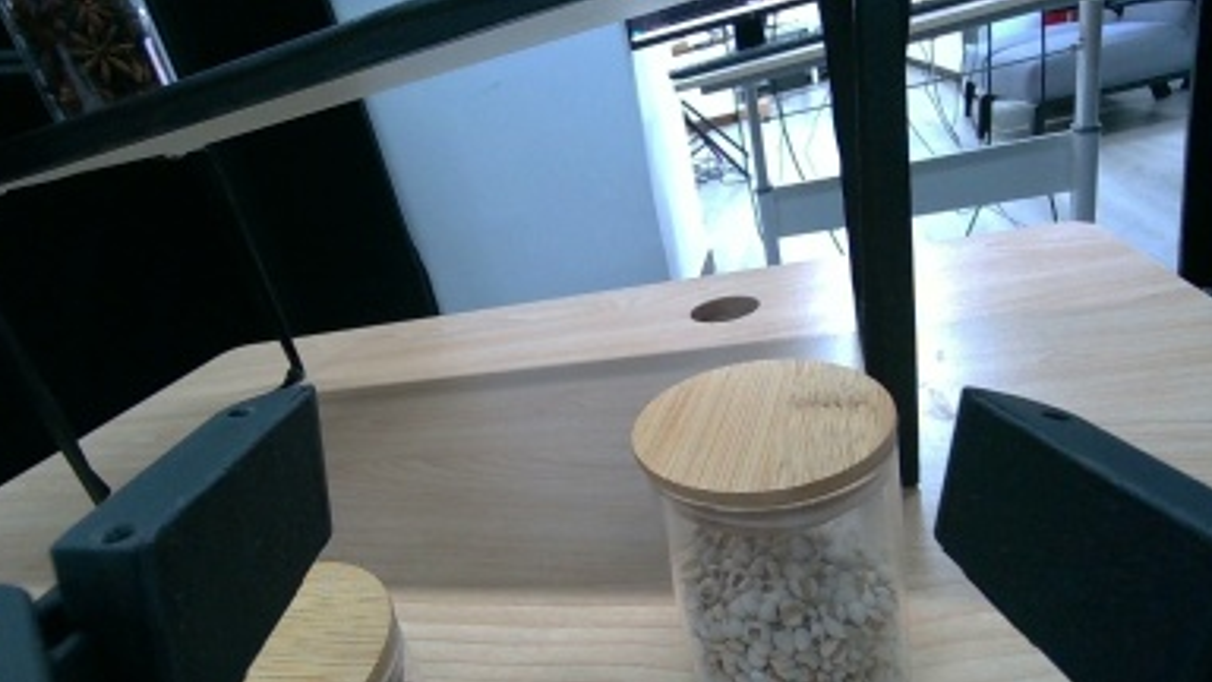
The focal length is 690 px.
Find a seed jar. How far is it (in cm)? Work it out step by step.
Position in the image: (778, 550)
Edges: (670, 557), (897, 544)
Span in the image = sqrt((897 - 670)^2 + (557 - 544)^2) = 227 px
Real span: about 5.7 cm
Distance = focal length * real span / span in the image = 690 * 5.7 / 227 = 17.3 cm
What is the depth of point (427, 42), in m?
0.266
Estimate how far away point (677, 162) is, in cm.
233.6
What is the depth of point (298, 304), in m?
1.698
